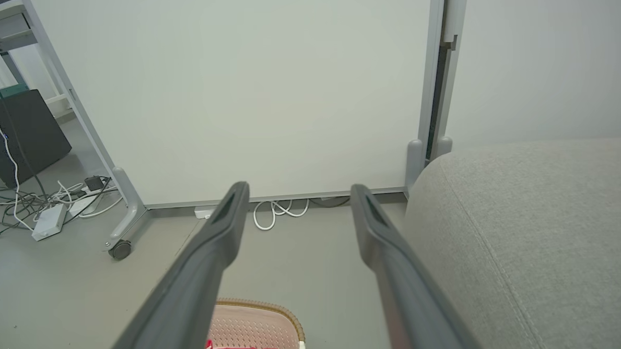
- Let me check the distance from pixel (445, 73) to the dark box near (17, 133). Roughly is fine.
- around 88 inches
- How far back from the lens is the dark box near (17, 133)? Roughly is fine.
- around 55 inches
- Estimate how far from the lens pixel (58, 334) is. Roughly is fine.
- around 23 inches
- Of pixel (271, 199) and pixel (497, 231), which lies nearer to the camera?
- pixel (497, 231)
- How much farther than pixel (536, 193) is pixel (83, 172) from the camera? Roughly is fine.
- around 46 inches
- distance from camera to pixel (538, 103)? Roughly is fine.
- around 26 inches
- What's the camera's distance to pixel (445, 73)? Roughly is fine.
- around 25 inches
